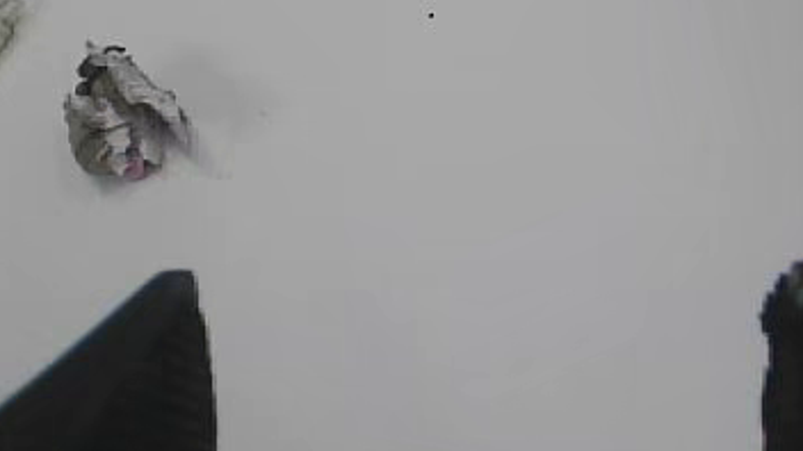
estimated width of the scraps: 0.040m.
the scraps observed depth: 0.377m.
